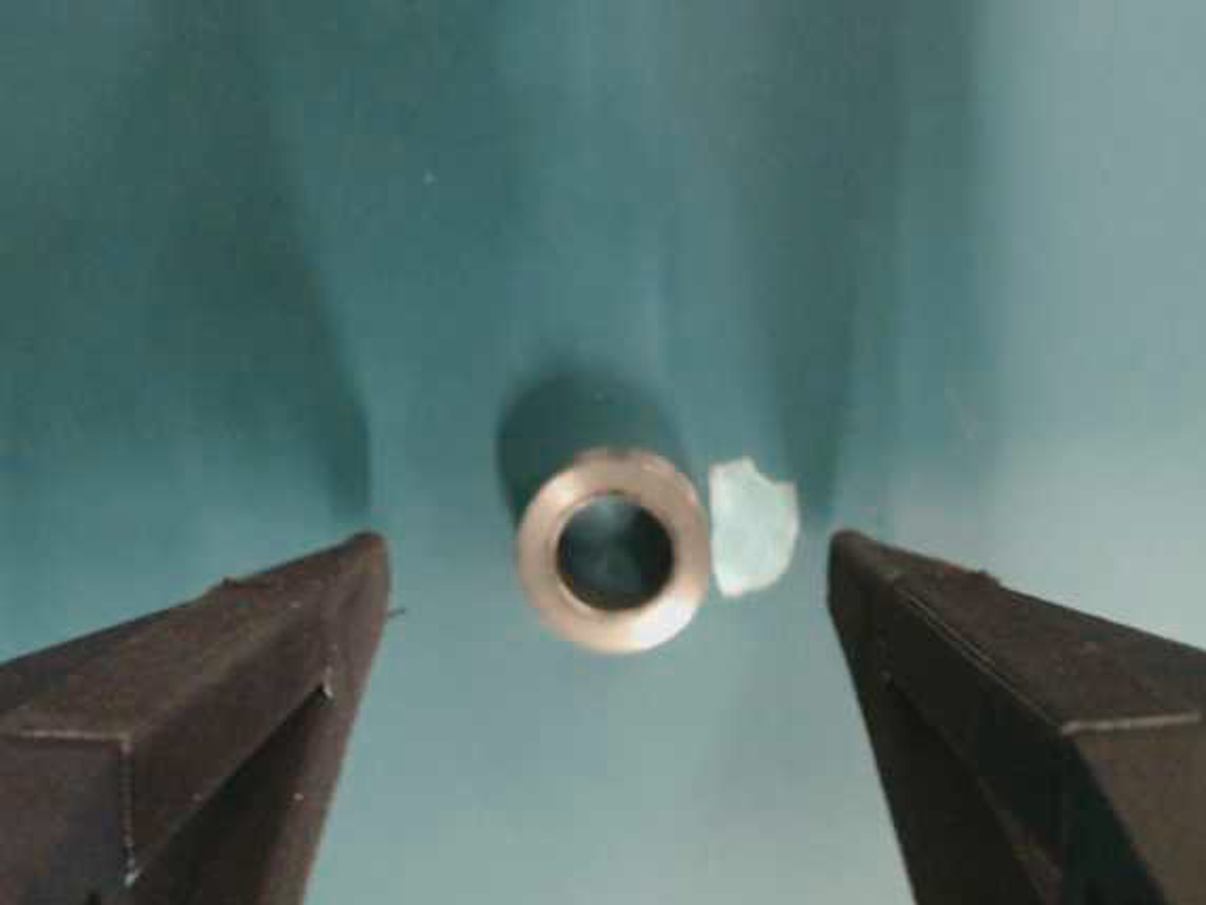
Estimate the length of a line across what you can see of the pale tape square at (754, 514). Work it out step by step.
Actual size: about 1.8 cm
Edge pixels: (752, 458), (758, 591)
Size in the image = sqrt((758 - 752)^2 + (591 - 458)^2) = 133 px
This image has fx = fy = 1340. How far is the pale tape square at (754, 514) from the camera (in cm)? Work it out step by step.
Distance from the camera = focal length * actual size / size in the image = 1340 * 1.8 / 133 = 18.1 cm
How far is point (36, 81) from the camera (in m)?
0.168
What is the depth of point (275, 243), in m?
0.173
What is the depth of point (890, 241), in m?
0.173
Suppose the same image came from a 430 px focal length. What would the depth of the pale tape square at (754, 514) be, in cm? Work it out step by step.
Distance from the camera = focal length * actual size / size in the image = 430 * 1.8 / 133 = 5.8 cm
